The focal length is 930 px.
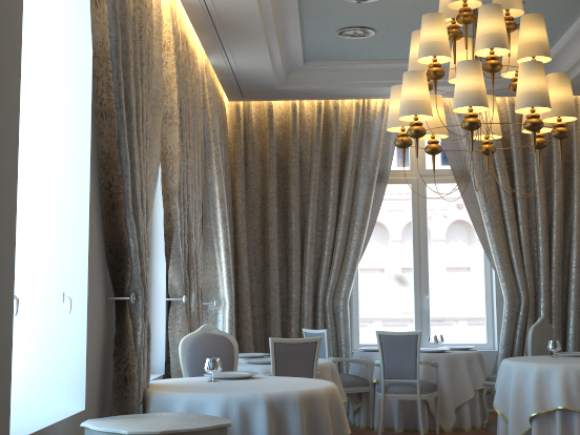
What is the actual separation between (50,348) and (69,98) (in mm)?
1569

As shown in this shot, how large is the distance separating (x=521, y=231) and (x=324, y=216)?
254 cm

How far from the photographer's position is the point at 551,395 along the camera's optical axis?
861 cm

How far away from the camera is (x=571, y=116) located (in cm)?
700

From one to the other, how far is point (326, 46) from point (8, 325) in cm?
700

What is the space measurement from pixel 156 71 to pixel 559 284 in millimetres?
6590

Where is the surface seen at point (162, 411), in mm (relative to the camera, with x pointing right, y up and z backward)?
(-831, -1258, -6110)

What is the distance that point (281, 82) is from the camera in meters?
11.5

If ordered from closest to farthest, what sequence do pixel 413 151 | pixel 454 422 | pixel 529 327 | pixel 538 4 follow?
pixel 538 4 < pixel 454 422 < pixel 529 327 < pixel 413 151

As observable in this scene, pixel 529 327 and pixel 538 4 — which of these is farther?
pixel 529 327

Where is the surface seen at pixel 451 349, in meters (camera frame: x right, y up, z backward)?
(1.88, -1.53, -10.98)

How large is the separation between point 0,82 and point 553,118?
14.9 ft

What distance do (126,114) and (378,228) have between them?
43.2ft

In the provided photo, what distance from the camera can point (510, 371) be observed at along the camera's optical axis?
904 cm

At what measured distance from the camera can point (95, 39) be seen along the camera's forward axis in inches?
231

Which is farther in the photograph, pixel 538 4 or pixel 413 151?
pixel 413 151

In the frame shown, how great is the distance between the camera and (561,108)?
23.0 feet

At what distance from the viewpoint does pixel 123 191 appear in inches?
240

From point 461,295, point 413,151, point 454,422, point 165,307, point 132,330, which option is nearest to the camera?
point 132,330

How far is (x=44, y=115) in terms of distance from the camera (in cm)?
588

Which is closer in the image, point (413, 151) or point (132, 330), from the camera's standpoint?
point (132, 330)

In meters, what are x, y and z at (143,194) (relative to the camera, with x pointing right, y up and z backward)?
(-1.02, 0.16, -6.46)

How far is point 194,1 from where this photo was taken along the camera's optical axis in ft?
26.9
